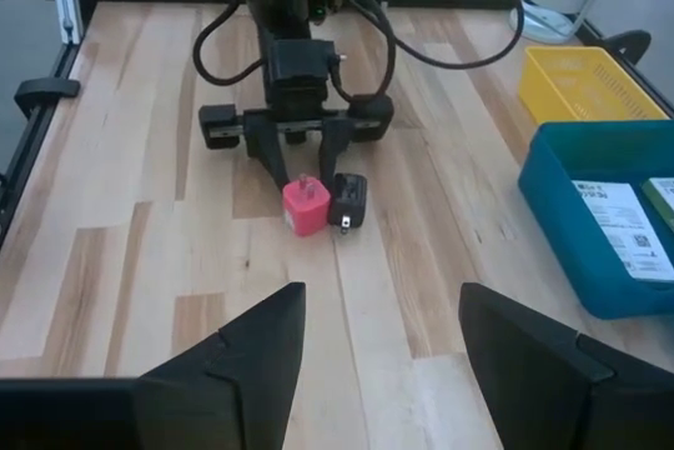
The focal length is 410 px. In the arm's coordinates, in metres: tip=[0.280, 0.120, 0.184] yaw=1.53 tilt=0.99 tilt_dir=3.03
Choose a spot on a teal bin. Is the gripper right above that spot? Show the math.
Teal bin: at (617, 151)
Where the gripper would land: (330, 430)
Gap right in the picture: about 0.303 m
Gap up in the picture: about 0.273 m
Picture right, in the arm's axes = (cos(yaw), sin(yaw)) = (cos(1.53), sin(1.53)) = (0.041, 0.999)
Picture up, in the arm's axes = (-sin(yaw), cos(yaw)) = (-0.999, 0.041)
Move = gap right * picture right + gap up * picture up = 0.303 * (0.041, 0.999) + 0.273 * (-0.999, 0.041) = (-0.260, 0.314) m
Goal = tip + move = (0.280, 0.120) + (-0.260, 0.314) = (0.020, 0.434) m
Distance to move = sqrt((-0.260)^2 + 0.314^2) = 0.408 m
Lined up (within 0.02 m)? 0.408 >= 0.02, so no
